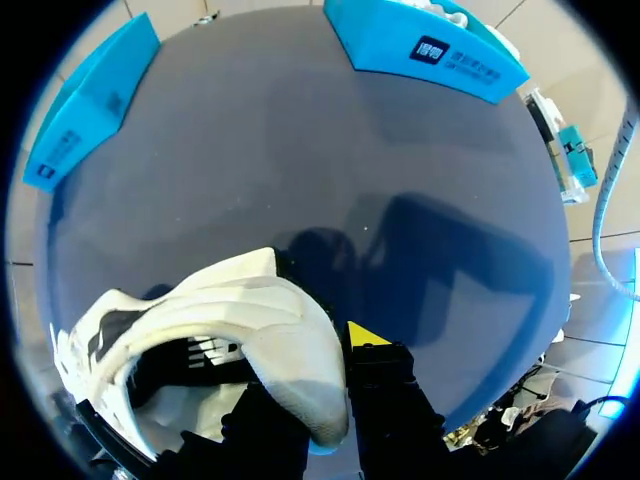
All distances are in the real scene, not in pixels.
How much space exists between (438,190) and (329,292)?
187 millimetres

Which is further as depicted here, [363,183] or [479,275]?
[479,275]

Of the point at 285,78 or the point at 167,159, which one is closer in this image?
the point at 167,159

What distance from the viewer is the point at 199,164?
0.194 m

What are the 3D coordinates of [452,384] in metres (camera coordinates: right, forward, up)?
(0.179, 0.231, -0.209)

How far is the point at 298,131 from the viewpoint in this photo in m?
0.217

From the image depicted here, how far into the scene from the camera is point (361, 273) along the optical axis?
0.218 meters

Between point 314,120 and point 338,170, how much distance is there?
7.4cm

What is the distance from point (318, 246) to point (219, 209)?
0.371 feet

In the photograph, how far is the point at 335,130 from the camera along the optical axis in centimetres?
22.4

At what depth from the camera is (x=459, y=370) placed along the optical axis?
23.4 centimetres

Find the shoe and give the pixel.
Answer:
(284, 330)

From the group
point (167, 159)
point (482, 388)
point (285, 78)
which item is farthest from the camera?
point (482, 388)

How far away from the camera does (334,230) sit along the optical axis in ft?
0.708

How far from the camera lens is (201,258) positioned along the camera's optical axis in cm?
19.0

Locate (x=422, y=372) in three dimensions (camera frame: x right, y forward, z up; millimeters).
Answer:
(116, 223, -166)

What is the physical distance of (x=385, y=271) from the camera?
0.223m

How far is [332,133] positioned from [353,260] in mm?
150
